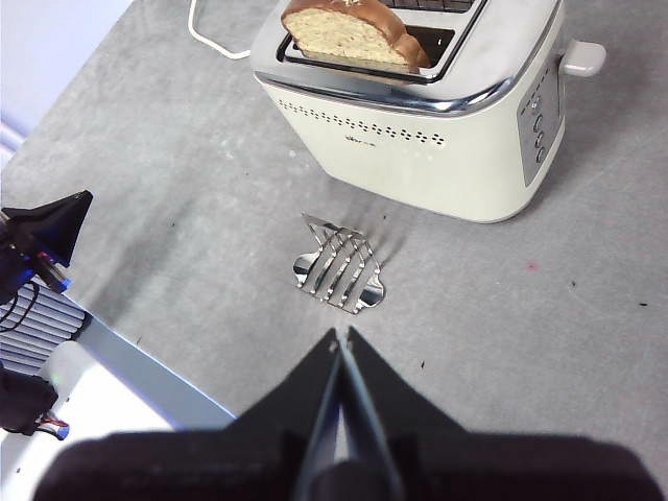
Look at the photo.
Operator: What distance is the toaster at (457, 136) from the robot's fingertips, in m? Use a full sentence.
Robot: The straight-line distance between the gripper tips and the toaster at (457, 136) is 0.257 m.
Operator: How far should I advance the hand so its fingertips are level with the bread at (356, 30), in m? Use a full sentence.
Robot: To be level with the bread at (356, 30), the gripper must still advance 0.266 m.
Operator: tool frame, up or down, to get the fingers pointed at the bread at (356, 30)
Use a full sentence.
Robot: In the tool frame, the vertical direction toward the bread at (356, 30) is up.
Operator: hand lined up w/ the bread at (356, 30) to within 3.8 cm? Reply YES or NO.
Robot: NO
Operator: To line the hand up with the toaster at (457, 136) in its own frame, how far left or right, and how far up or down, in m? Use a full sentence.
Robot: The alignment correction needed for the toaster at (457, 136) in gripper coordinates is 0.083 m right and 0.025 m up.
